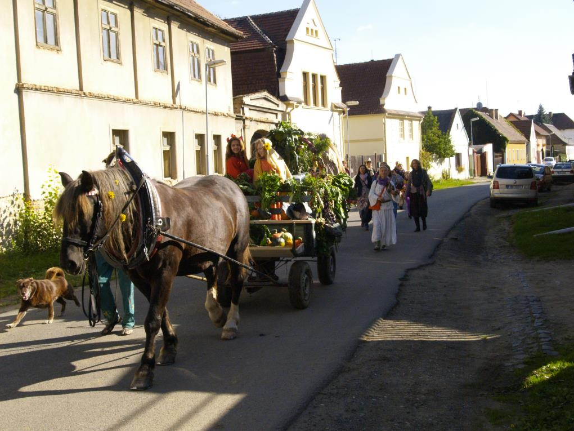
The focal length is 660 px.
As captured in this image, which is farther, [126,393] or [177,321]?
[177,321]

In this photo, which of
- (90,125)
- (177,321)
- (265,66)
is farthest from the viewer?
(265,66)

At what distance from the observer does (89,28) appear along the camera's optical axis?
18.8 meters

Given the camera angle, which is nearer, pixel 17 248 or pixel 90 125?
pixel 17 248

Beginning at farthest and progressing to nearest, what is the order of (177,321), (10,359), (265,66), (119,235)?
(265,66) → (177,321) → (10,359) → (119,235)

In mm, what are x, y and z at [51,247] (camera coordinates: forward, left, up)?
(15151, 5371, -719)

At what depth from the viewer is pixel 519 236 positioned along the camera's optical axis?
1590 centimetres

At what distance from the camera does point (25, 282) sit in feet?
26.3

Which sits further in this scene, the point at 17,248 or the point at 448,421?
the point at 17,248

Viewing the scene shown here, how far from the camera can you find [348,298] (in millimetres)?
9328

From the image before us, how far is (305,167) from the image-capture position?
407 inches

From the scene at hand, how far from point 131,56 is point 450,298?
14.9 metres

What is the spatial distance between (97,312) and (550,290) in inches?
250

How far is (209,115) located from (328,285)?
1652cm

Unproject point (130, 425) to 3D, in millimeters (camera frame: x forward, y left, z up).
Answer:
(4743, 1115, -1494)

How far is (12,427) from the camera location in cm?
474

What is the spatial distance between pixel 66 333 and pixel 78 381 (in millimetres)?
2064

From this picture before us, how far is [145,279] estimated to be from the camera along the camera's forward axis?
20.1 ft

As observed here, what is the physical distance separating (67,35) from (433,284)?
12622mm

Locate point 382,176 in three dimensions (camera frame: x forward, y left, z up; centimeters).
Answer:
(1498, -216, 89)

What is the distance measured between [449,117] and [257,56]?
128 feet

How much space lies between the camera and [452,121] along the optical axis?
220 feet

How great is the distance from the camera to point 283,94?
111 ft
